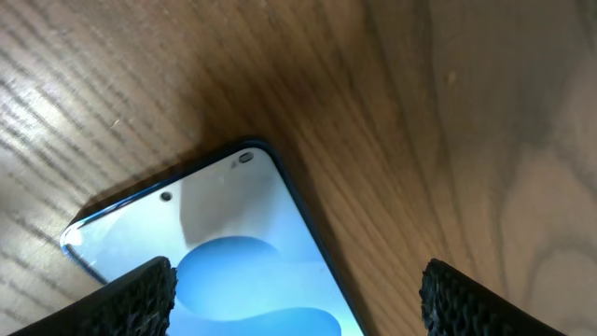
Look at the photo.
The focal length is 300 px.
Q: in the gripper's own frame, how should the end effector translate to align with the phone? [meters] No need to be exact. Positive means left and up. +0.03, +0.01
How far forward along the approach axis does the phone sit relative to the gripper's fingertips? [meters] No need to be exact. 0.02
